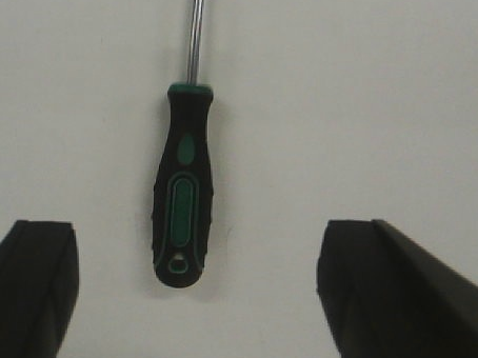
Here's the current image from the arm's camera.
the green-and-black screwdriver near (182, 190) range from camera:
0.268m
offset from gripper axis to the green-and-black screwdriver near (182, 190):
Left 0.008m, then down 0.059m
